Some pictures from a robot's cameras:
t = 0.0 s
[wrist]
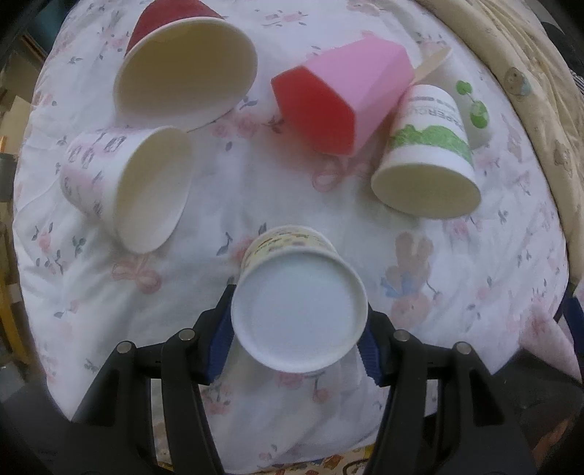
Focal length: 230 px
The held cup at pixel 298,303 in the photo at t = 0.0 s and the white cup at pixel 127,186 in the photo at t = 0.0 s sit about 88 millimeters from each other.
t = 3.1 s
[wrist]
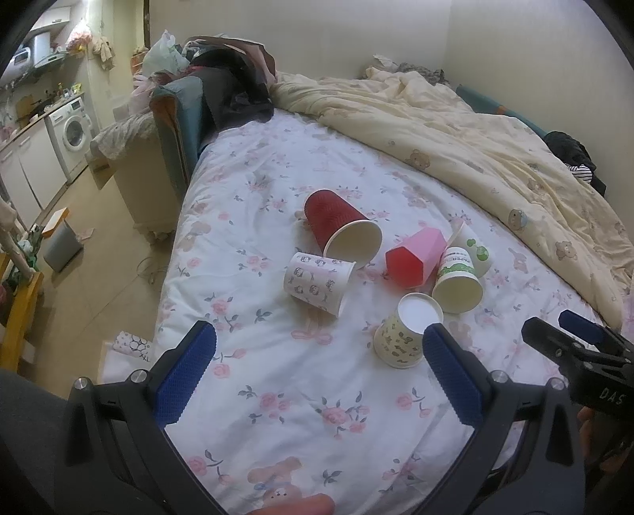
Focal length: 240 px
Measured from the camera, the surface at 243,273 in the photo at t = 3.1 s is 322 millimeters away.
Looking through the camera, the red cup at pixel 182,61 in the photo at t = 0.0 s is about 81 millimeters away.
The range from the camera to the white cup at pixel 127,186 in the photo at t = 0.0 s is 77 millimeters.
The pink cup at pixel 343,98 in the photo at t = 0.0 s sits 91 millimeters from the camera.
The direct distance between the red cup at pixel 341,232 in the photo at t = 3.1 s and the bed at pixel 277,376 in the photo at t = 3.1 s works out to 181 millimeters.
